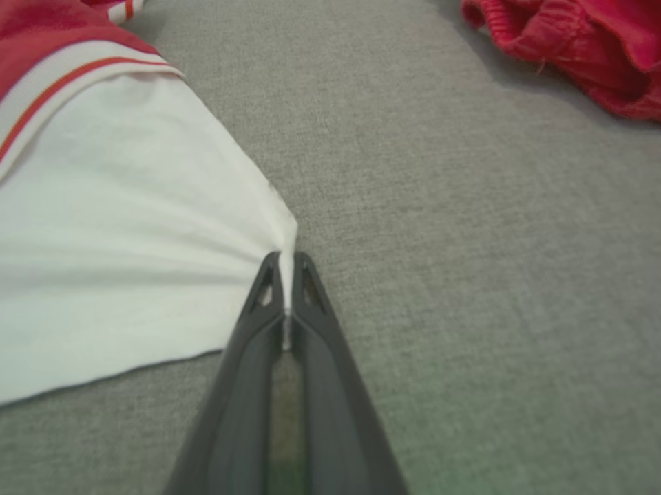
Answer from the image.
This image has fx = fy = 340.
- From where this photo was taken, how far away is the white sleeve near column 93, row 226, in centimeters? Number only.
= 9.7
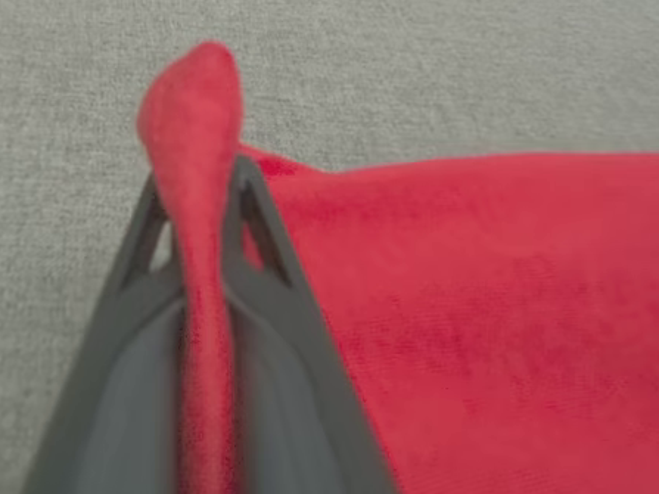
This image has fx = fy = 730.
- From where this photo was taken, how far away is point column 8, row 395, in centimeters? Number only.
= 12.4
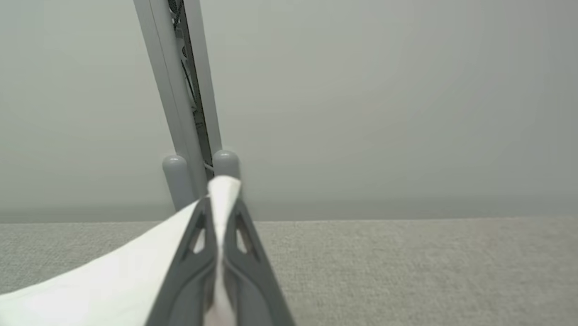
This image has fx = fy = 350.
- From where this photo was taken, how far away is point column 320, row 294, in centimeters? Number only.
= 20.5
